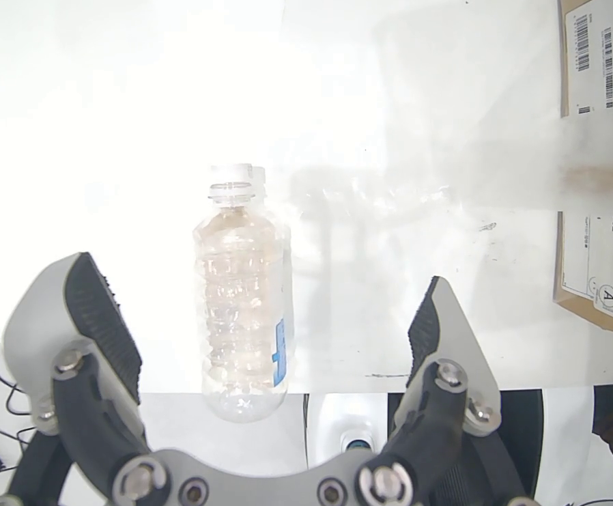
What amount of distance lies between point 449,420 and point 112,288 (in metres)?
0.269

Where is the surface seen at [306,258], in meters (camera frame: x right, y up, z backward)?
(0.000, -0.005, -0.263)

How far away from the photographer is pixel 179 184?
0.243m

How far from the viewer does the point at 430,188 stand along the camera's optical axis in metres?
0.256

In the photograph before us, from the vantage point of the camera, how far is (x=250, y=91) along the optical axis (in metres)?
0.233

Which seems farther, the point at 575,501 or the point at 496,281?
the point at 575,501

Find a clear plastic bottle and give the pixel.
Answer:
(244,309)

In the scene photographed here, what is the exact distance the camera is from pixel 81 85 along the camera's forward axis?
8.74 inches

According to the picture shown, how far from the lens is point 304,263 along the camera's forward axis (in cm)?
26.4

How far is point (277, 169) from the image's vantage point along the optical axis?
246mm

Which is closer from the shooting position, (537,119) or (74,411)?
(74,411)

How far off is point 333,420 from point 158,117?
627 mm

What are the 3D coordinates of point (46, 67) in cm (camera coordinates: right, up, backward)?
(-19.3, 14.0, -21.7)

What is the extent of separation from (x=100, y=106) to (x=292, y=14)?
0.154 m

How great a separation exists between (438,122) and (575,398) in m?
0.707

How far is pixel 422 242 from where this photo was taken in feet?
0.872

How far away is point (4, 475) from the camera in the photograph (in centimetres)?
98.2

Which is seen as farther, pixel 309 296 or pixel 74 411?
pixel 309 296
